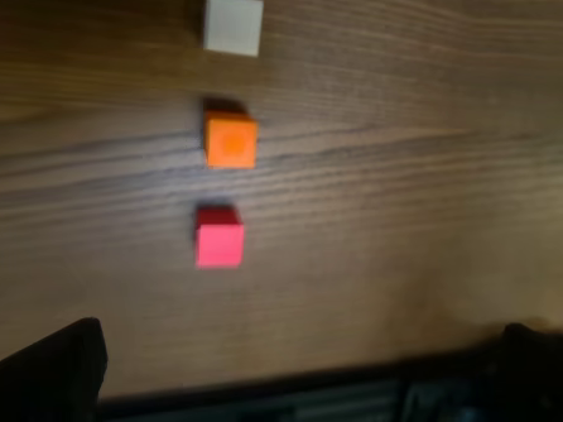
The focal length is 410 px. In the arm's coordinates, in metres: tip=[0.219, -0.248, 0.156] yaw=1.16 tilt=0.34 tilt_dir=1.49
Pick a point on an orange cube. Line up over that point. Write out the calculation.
Orange cube: pixel (232, 129)
Where the gripper would land: (220, 174)
Error right in the picture ≈ 0.007 m
Error up in the picture ≈ 0.024 m
Picture right, in the arm's axes = (cos(yaw), sin(yaw)) = (cos(1.16), sin(1.16)) = (0.399, 0.917)
Picture up, in the arm's axes = (-sin(yaw), cos(yaw)) = (-0.917, 0.399)
Move = error right × picture right + error up × picture up = 0.007 × (0.399, 0.917) + 0.024 × (-0.917, 0.399) = (-0.019, 0.016) m
Target = tip + move = (0.219, -0.248) + (-0.019, 0.016) = (0.200, -0.232) m
Length of the move = √((-0.019)² + 0.016²) = 0.025 m
Already lined up (within 0.02 m)? 0.025 ≥ 0.02, so no
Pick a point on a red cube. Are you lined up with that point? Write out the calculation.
Red cube: pixel (221, 230)
Where the gripper would land: (220, 174)
Error right in the picture ≈ 0.000 m
Error up in the picture ≈ -0.034 m
Picture right, in the arm's axes = (cos(yaw), sin(yaw)) = (cos(1.16), sin(1.16)) = (0.399, 0.917)
Picture up, in the arm's axes = (-sin(yaw), cos(yaw)) = (-0.917, 0.399)
Move = error right × picture right + error up × picture up = 0.000 × (0.399, 0.917) + (-0.034) × (-0.917, 0.399) = (0.031, -0.014) m
Target = tip + move = (0.219, -0.248) + (0.031, -0.014) = (0.250, -0.262) m
Length of the move = √(0.031² + (-0.014)²) = 0.034 m
Lined up (within 0.02 m)? 0.034 ≥ 0.02, so no
